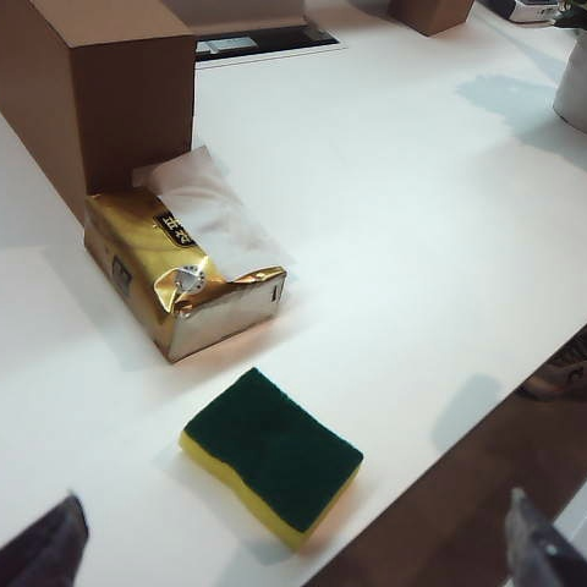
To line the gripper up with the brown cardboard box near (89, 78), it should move 16.6 centimeters left and 2.5 centimeters up.
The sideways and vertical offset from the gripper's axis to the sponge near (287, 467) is 3.2 centimeters left and 19.1 centimeters down.
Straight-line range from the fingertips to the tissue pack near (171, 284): 32.4 centimeters.
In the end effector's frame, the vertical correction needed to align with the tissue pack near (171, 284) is 10.5 centimeters down.
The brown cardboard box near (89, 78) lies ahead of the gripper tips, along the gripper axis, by 32.7 centimeters.
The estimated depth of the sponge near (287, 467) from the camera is 35.8 centimeters.
